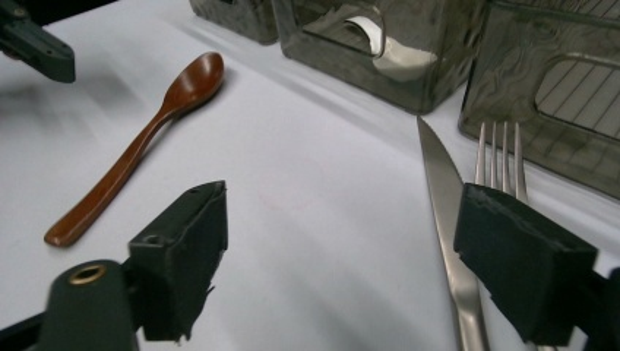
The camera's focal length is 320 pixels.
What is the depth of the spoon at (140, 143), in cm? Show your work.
Physical size ≈ 17.6 cm
Opposite edges: (48, 242), (221, 58)
Apparent size = sqrt((221 - 48)^2 + (242 - 58)^2) = 253 px
Distance = focal length * physical size / apparent size = 320 * 17.6 / 253 = 22.3 cm
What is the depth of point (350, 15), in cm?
20.2
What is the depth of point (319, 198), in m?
0.175
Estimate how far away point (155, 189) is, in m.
0.197
